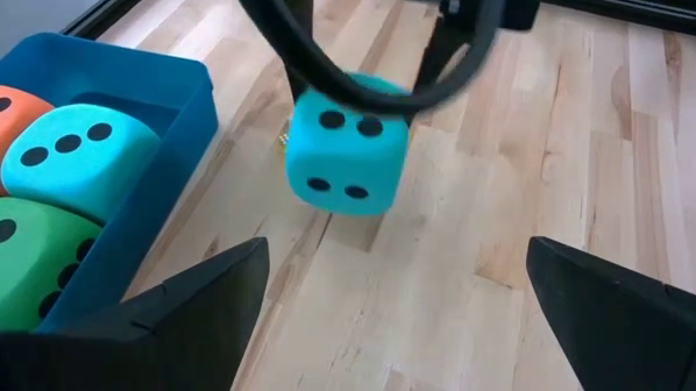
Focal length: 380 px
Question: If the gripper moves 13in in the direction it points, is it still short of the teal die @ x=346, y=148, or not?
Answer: no

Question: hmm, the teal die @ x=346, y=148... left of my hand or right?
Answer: left

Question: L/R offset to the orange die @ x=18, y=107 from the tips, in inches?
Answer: 11.1in to the left

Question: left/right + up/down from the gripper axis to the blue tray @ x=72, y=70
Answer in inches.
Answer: 12.3in to the left and 1.4in up

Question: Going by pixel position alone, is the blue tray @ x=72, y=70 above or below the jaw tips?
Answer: above

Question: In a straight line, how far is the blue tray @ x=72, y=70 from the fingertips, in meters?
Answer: roughly 0.438m

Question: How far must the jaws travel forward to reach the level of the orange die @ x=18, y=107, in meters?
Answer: roughly 0.195m

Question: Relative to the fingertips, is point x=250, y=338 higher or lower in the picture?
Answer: lower

